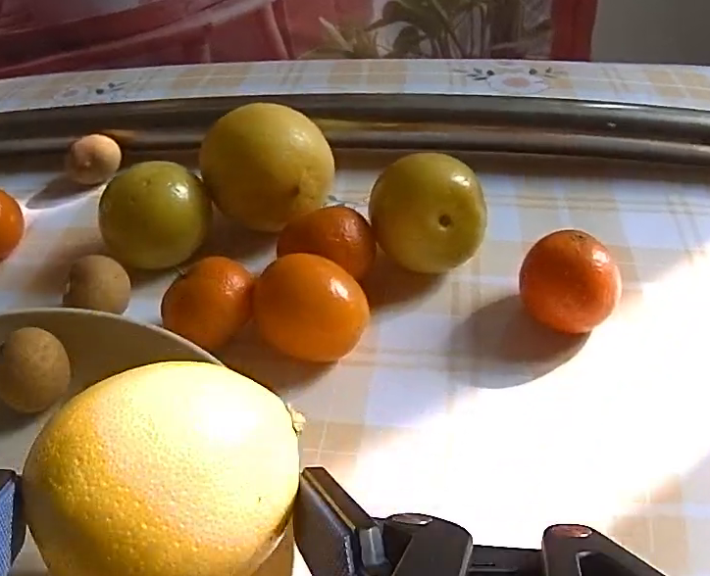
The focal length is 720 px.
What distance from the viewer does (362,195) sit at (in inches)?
13.47

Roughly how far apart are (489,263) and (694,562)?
5.86 inches

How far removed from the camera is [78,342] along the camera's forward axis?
23.7 cm

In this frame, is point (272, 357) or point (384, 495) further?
point (272, 357)

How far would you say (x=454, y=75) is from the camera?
44.9 centimetres

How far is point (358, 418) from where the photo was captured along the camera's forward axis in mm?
238

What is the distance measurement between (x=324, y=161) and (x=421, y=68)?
0.638 feet

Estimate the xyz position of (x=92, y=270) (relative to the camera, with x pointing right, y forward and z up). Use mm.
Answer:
(-99, 264, 7)

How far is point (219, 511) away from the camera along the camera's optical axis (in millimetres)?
116

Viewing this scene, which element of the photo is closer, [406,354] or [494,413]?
[494,413]

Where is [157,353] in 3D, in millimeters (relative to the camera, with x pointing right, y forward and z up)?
(-63, 229, -21)

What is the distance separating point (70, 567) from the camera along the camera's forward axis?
113 millimetres

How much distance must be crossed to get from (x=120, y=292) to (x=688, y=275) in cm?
23.3

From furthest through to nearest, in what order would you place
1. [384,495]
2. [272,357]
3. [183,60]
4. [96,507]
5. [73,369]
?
1. [183,60]
2. [272,357]
3. [73,369]
4. [384,495]
5. [96,507]

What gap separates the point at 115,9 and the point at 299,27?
220mm

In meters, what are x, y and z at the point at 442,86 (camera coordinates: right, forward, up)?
(0.057, 0.435, 0.121)

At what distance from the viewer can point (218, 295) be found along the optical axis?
0.248 m

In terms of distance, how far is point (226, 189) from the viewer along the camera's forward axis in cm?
29.6

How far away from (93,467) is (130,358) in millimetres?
122

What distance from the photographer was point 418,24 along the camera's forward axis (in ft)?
2.857

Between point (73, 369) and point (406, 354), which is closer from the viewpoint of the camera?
point (73, 369)

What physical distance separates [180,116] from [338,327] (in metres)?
0.180

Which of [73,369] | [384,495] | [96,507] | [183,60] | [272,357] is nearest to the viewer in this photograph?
[96,507]
